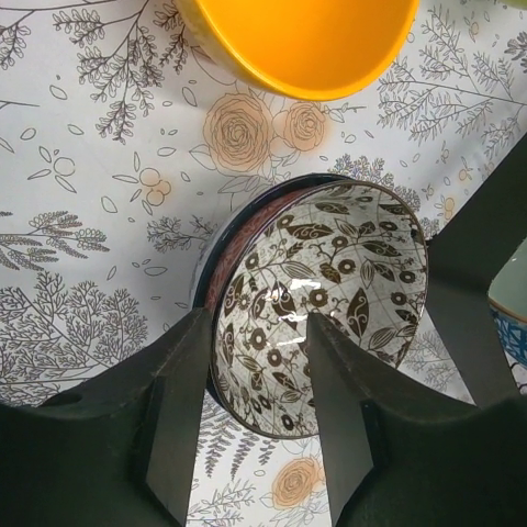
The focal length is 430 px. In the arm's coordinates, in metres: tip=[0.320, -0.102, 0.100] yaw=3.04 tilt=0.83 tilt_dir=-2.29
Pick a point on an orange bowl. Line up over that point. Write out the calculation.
Orange bowl: pixel (310, 49)
Spot straight below the gripper: (171, 270)
Gap right in the picture ≈ 0.054 m
Gap up in the picture ≈ 0.103 m
Picture right, in the arm's axes = (cos(yaw), sin(yaw)) = (cos(3.04), sin(3.04)) = (-0.995, 0.101)
Picture up, in the arm's axes = (-sin(yaw), cos(yaw)) = (-0.101, -0.995)
Move = gap right × picture right + gap up × picture up = 0.054 × (-0.995, 0.101) + 0.103 × (-0.101, -0.995) = (-0.064, -0.097) m
Goal = tip + move = (0.320, -0.102) + (-0.064, -0.097) = (0.256, -0.199) m
Distance to move = √((-0.064)² + (-0.097)²) = 0.116 m
Lined up before the move (within 0.02 m)? 0.116 ≥ 0.02, so no
